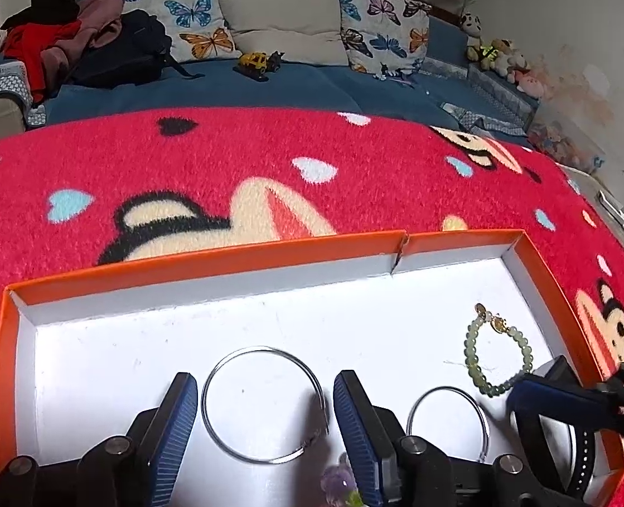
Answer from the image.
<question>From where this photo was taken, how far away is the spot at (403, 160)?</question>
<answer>Around 28.1 centimetres</answer>
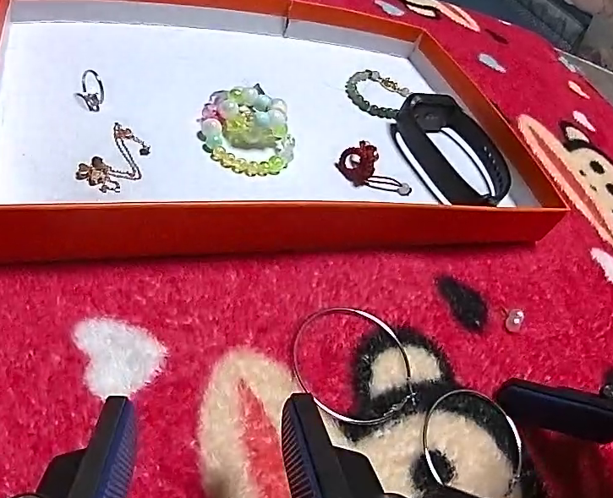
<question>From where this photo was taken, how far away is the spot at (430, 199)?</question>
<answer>Around 27.7 centimetres</answer>
